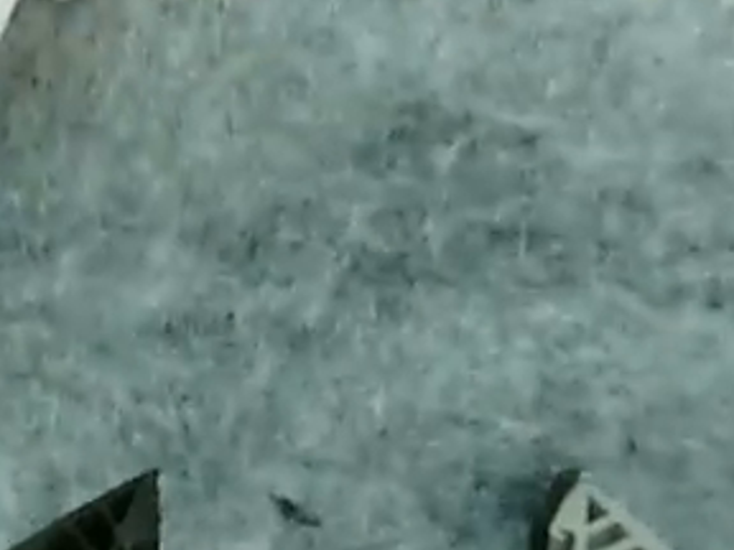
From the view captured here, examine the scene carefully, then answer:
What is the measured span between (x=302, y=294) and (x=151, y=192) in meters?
0.020

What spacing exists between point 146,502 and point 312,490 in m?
0.018

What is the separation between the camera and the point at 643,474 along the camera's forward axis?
122 mm

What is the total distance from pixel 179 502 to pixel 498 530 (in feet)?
0.110

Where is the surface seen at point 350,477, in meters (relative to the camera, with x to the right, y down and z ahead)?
(-0.002, 0.021, 0.123)

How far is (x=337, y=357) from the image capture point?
12.3cm

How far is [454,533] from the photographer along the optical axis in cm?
12.3

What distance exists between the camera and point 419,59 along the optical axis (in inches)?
4.82

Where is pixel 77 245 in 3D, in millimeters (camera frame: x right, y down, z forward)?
(-31, -3, 123)

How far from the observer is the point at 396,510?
0.123 meters

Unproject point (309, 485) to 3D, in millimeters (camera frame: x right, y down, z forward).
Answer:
(-6, 22, 123)

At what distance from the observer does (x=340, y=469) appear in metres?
0.123

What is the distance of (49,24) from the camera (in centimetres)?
12.3

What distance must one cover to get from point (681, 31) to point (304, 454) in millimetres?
57

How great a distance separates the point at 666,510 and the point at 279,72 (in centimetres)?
6.0

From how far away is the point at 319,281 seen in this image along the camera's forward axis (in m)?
0.123

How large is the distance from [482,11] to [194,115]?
0.102 feet

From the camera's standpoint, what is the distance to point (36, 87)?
123mm
